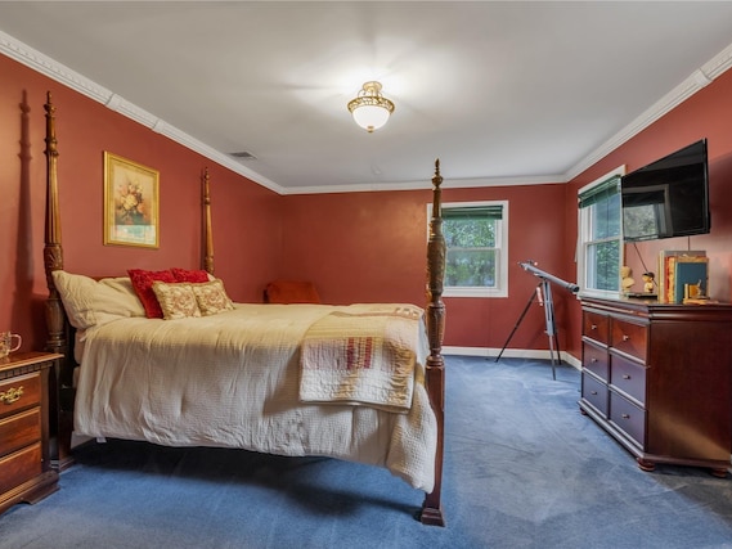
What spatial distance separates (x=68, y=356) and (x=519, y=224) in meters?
4.66

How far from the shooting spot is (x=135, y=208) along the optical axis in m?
2.79

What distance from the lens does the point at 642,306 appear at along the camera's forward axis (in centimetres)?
202

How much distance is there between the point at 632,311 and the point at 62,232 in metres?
3.57

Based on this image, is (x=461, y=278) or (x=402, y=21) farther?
(x=461, y=278)

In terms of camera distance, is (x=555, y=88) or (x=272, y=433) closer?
(x=272, y=433)

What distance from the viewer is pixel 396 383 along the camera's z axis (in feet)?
5.20

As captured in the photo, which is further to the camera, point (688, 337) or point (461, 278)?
point (461, 278)

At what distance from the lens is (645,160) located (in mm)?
2827

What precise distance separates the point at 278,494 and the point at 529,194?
4.36 m

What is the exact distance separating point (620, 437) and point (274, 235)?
4.37m

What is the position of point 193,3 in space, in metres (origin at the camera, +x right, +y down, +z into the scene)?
(-0.80, -1.26, 1.66)

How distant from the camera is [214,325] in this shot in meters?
2.00

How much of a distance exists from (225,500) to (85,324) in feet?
4.11

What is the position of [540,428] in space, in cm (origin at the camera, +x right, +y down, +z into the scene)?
(127, 112, 258)

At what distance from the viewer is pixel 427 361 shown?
166 cm

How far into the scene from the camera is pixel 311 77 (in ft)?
7.46

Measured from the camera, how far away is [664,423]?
199 cm

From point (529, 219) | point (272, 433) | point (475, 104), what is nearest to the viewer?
point (272, 433)

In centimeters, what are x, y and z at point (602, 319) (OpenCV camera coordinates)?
(170, 32, 253)

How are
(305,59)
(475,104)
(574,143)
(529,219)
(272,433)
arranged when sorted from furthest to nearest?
(529,219), (574,143), (475,104), (305,59), (272,433)

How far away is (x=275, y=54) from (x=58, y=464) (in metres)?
2.61

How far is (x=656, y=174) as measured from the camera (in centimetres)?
235
